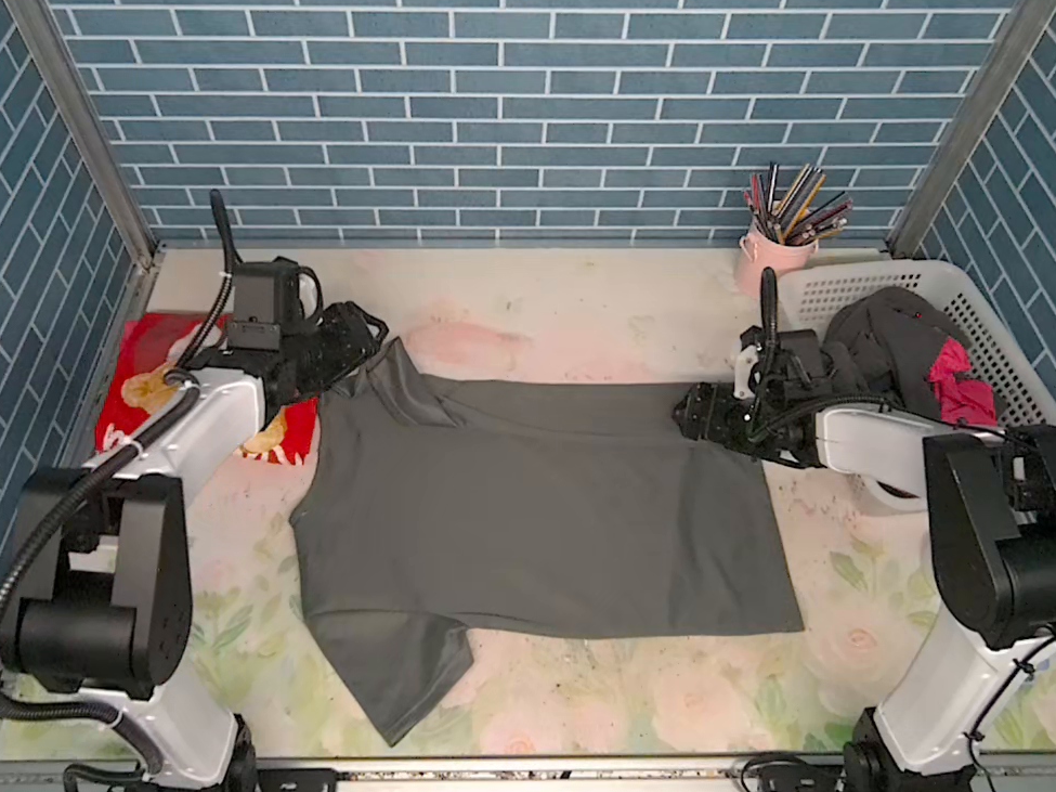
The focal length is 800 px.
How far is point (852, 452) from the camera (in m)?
0.684
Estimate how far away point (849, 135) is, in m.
1.124
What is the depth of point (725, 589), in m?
0.897
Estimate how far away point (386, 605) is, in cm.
87.8
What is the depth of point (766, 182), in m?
1.118
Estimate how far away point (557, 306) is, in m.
1.168
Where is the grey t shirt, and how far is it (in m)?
(435, 521), 0.946 m
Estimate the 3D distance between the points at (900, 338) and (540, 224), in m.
0.530
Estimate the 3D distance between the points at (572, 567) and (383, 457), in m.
0.269
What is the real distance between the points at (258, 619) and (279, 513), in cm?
12.4
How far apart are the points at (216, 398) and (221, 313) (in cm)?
14.2
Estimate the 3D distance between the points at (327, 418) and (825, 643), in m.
0.640
